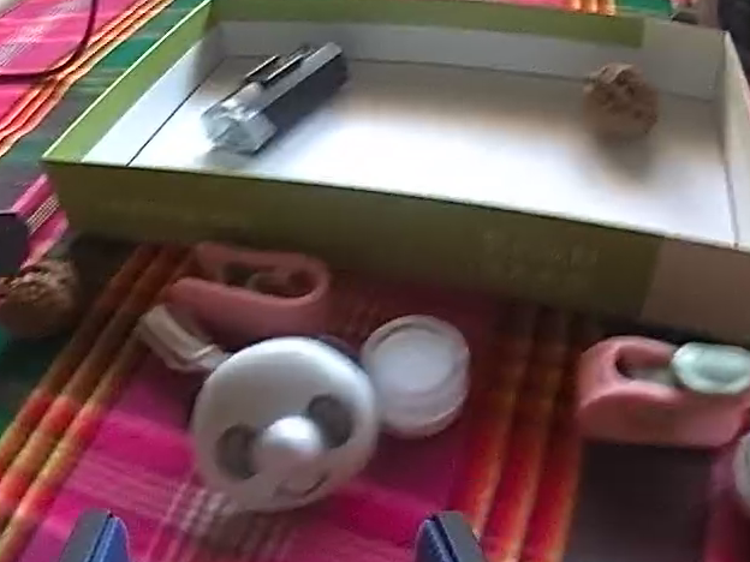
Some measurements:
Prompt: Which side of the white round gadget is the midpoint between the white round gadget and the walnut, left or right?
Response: right

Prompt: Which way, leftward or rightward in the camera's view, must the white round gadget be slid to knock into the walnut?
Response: rightward

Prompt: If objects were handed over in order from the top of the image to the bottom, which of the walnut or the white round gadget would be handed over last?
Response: the white round gadget

